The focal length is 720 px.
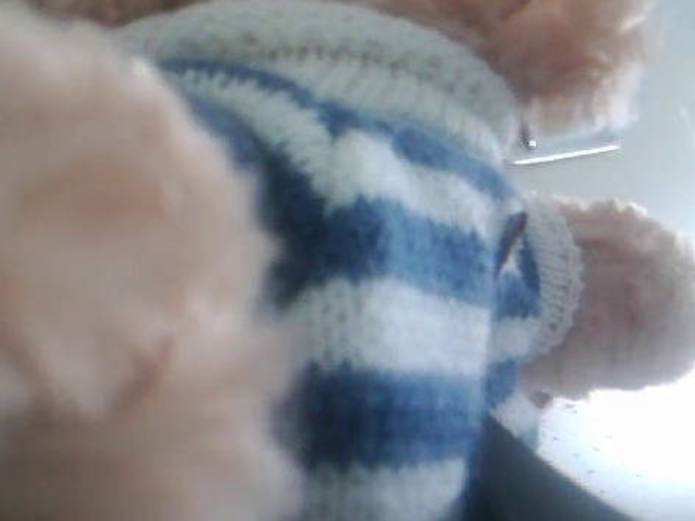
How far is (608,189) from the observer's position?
678mm

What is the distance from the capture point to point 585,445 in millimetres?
475

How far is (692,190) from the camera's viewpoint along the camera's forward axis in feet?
2.754

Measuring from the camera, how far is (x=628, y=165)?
738mm

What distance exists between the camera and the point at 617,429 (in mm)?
512

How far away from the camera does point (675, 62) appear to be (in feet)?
3.464
